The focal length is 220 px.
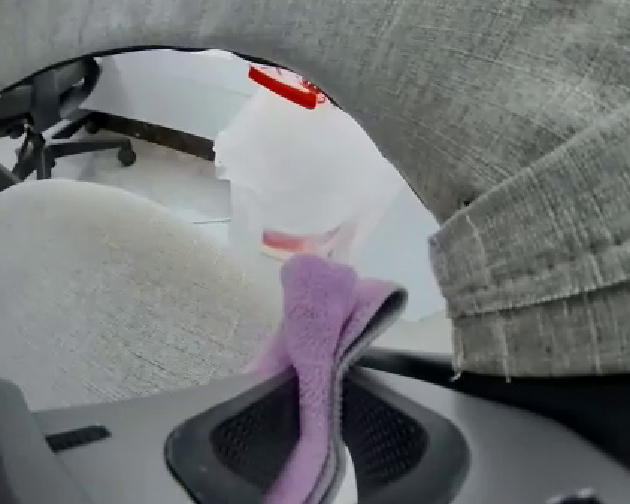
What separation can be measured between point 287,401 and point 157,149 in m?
1.013

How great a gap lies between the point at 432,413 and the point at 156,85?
3.192ft

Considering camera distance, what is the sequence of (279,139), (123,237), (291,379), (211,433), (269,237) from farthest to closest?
(269,237) → (279,139) → (123,237) → (291,379) → (211,433)

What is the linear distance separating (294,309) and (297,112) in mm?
271

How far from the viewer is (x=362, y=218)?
424 mm

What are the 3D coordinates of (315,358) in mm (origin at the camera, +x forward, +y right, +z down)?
(95, 0, 48)

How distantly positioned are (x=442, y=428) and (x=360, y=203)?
14.79 inches

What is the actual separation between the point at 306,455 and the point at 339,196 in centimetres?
35.0

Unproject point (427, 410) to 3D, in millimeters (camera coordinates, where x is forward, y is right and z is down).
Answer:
(60, 37, 53)

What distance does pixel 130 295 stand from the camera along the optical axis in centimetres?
12.2

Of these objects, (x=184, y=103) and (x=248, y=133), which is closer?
(x=248, y=133)

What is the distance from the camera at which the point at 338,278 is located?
0.334 feet

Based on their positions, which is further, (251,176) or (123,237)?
(251,176)

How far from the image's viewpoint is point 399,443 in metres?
0.061

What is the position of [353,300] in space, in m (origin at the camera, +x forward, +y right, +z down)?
(0.102, 0.018, 0.023)

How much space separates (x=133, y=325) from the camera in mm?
114

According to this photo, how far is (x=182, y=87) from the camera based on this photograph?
56.1 cm

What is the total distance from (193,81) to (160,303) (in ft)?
2.449

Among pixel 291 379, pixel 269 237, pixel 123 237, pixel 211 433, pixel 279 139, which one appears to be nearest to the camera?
pixel 211 433

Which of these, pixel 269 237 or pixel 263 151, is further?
pixel 269 237

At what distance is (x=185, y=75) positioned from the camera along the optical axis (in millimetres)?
533

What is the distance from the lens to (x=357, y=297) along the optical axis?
10.3 centimetres

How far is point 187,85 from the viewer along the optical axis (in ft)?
1.827
